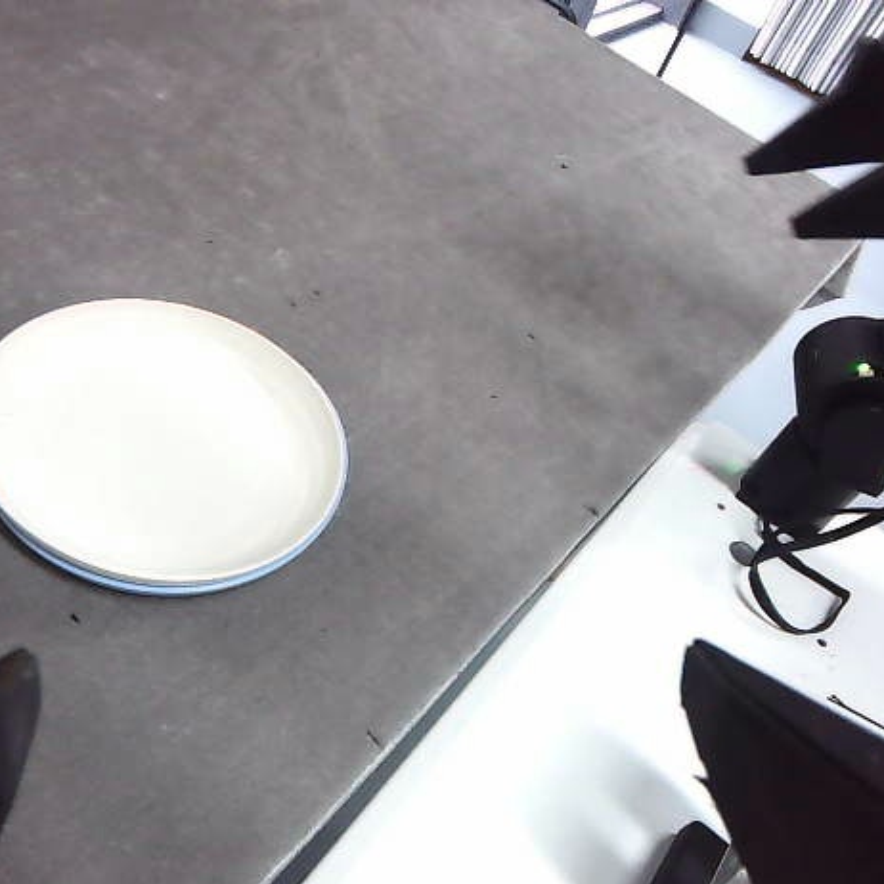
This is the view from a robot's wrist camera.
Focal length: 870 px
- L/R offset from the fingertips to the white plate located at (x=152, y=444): Left: 12.3 cm.
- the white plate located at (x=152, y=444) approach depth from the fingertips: 36.7 cm.
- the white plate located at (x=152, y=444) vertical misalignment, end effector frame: Down: 9.6 cm.
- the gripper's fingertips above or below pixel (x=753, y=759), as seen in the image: Above.
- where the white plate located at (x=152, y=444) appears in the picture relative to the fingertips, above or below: Above.
